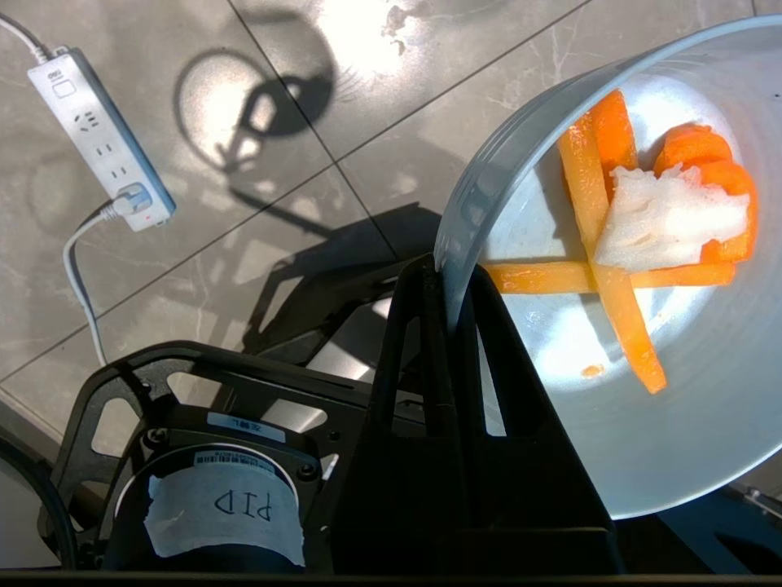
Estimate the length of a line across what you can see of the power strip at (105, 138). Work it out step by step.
True span: about 6.3 cm
Endpoints: (81, 155), (126, 125)
Span in the image = sqrt((126 - 81)^2 + (155 - 125)^2) = 54 px
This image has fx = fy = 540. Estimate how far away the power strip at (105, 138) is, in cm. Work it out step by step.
Distance from the camera = focal length * true span / span in the image = 540 * 6.3 / 54 = 63.0 cm
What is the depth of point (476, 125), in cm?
73.2
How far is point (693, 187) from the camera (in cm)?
12.7
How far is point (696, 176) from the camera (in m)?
0.128
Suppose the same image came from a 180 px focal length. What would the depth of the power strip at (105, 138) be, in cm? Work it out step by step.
Distance from the camera = focal length * true span / span in the image = 180 * 6.3 / 54 = 21.0 cm
